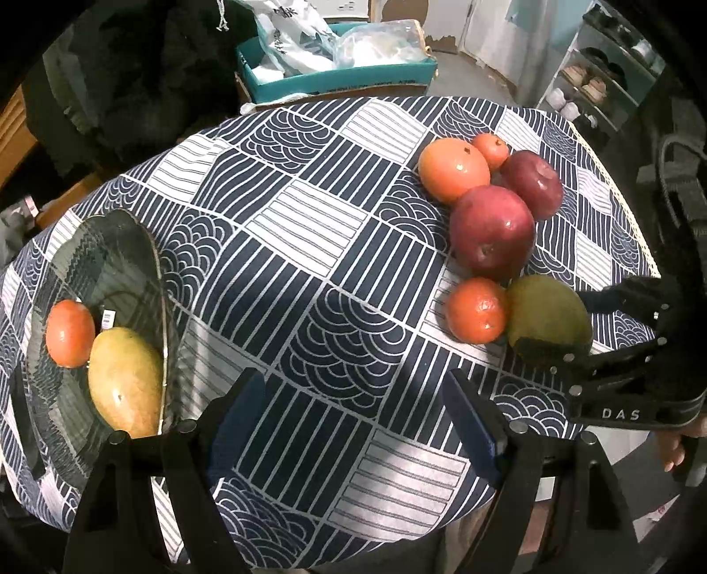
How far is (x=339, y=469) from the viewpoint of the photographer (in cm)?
14.1

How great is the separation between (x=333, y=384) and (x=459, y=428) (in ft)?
0.301

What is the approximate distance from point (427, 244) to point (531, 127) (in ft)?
1.012

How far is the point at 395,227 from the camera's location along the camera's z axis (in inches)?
8.72

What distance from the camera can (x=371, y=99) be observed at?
248 millimetres

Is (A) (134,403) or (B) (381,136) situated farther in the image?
(B) (381,136)

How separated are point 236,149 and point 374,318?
0.202 m

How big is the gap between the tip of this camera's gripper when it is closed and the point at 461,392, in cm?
5.6

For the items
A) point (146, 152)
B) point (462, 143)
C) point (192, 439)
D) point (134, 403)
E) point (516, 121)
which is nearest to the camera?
point (192, 439)

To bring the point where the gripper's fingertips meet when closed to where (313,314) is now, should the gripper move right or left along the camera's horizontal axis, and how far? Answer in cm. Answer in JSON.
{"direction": "left", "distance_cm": 2.5}

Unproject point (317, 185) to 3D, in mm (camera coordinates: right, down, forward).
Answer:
(-30, -98, 221)

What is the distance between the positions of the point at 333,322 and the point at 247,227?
9.5 centimetres

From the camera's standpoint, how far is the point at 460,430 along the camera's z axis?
90 mm

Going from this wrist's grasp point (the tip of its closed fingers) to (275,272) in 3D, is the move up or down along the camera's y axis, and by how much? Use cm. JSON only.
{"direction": "up", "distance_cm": 5.3}

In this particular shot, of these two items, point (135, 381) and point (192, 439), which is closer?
point (192, 439)

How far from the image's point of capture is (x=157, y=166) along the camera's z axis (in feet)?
0.663

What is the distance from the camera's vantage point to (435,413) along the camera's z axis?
0.168m

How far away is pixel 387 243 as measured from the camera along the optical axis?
214mm

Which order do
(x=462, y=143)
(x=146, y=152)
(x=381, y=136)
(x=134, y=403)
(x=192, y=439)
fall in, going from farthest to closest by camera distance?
(x=146, y=152) → (x=381, y=136) → (x=462, y=143) → (x=134, y=403) → (x=192, y=439)

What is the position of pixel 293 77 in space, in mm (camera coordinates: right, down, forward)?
(-90, -340, 309)

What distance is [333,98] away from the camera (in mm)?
373

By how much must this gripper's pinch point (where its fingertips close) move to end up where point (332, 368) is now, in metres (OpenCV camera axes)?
(-0.012, 0.011, 0.039)

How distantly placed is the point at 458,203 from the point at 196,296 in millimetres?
203

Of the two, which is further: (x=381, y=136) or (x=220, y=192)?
(x=381, y=136)

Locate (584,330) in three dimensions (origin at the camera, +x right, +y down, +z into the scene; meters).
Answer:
(0.152, 0.021, 0.127)

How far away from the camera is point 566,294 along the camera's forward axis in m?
0.142

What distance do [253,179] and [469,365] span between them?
0.761ft
